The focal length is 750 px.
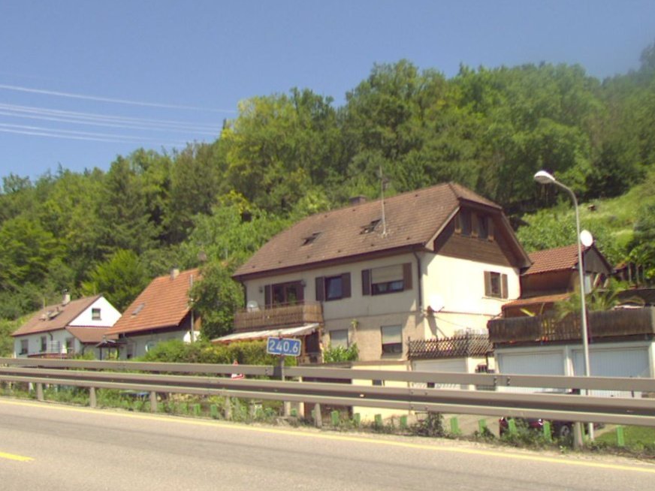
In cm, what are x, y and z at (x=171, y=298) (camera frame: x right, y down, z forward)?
(-1101, 365, 5217)

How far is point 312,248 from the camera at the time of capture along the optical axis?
40.3 meters

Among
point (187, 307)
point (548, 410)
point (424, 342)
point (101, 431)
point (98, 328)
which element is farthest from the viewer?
point (98, 328)

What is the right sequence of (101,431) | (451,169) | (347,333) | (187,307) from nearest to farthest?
(101,431)
(347,333)
(187,307)
(451,169)

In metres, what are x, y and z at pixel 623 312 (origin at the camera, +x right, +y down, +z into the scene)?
(10.28, 2.31, 26.78)

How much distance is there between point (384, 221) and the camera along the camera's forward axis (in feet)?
128

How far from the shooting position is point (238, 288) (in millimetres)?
46638

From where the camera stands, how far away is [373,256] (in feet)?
116

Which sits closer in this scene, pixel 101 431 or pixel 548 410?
pixel 548 410

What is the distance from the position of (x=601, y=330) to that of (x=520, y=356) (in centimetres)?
338

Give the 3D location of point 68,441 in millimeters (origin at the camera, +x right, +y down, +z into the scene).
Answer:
(-3585, 2627, 10001)

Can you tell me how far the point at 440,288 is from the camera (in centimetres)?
3497

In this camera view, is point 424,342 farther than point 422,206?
No

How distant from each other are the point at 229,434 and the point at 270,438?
29.4 inches

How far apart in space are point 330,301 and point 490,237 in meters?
8.81

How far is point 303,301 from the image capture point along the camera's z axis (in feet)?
127

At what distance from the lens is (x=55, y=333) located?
61773 mm

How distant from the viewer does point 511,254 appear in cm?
4049

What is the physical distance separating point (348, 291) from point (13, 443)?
90.2 feet

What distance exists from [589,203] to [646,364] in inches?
1915

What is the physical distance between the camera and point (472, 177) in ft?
234

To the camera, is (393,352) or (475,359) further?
(393,352)

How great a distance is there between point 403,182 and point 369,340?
37.8 meters
